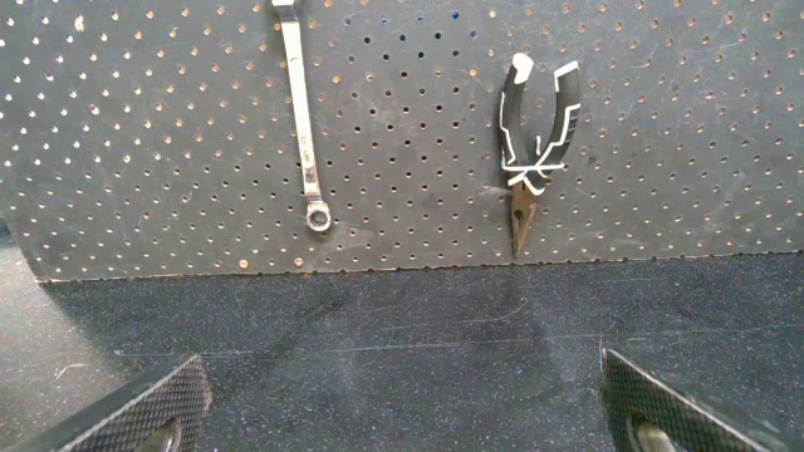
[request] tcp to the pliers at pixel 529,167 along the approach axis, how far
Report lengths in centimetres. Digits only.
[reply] 22.6
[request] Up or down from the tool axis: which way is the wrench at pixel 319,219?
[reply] down
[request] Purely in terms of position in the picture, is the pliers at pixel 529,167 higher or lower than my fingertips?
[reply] Higher.
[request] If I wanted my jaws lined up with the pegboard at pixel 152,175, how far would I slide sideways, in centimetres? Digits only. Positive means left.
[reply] 22.1
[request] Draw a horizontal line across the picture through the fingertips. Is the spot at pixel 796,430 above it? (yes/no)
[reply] No.
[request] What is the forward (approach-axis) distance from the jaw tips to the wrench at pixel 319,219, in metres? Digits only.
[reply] 0.249
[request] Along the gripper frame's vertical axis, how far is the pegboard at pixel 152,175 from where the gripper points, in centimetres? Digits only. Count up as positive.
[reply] -4.0
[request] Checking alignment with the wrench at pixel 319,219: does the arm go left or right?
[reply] left
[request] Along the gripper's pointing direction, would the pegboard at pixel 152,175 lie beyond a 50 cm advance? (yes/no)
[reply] No.
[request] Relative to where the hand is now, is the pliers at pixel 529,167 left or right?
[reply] right
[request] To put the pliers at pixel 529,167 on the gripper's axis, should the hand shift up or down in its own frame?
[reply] down
